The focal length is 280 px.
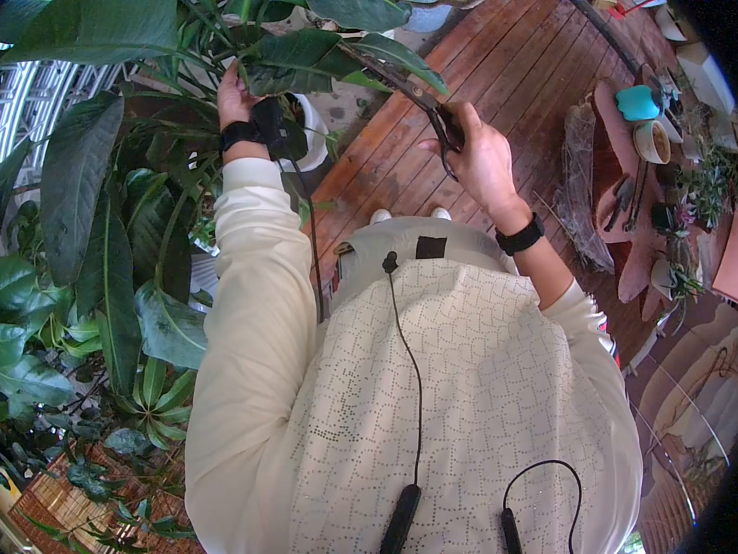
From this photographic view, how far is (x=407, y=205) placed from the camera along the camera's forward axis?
4.163ft

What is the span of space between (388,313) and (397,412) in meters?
0.10

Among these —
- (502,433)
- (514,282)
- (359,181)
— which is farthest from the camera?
(359,181)

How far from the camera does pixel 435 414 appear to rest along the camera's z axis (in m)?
0.18

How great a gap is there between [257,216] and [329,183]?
1.06m

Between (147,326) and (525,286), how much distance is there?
482 millimetres

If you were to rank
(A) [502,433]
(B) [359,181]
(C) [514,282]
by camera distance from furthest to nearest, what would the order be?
(B) [359,181], (C) [514,282], (A) [502,433]

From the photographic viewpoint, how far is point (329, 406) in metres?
0.17

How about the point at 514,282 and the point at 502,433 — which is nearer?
the point at 502,433

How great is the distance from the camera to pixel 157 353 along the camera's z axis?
328mm

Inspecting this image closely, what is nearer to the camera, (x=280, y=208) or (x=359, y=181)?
(x=280, y=208)

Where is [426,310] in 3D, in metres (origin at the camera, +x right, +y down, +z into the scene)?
(0.052, 0.030, 0.249)

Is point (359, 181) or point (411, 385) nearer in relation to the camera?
point (411, 385)

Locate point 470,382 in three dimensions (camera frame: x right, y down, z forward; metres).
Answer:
(0.087, 0.087, 0.215)

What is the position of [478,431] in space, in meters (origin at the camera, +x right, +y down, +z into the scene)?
(0.083, 0.112, 0.175)

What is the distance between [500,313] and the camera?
10.85 inches

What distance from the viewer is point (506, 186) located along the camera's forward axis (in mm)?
279

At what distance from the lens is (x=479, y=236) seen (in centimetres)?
36.6

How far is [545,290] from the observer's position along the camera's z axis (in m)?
0.29

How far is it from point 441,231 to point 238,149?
0.28 m

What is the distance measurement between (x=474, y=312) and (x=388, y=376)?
0.395 feet

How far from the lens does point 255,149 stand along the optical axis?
31.2 centimetres

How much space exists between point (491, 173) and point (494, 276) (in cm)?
10.9
